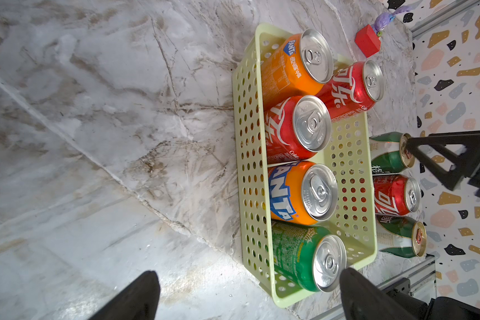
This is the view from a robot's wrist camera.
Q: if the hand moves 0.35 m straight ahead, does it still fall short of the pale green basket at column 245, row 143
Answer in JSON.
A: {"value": false}
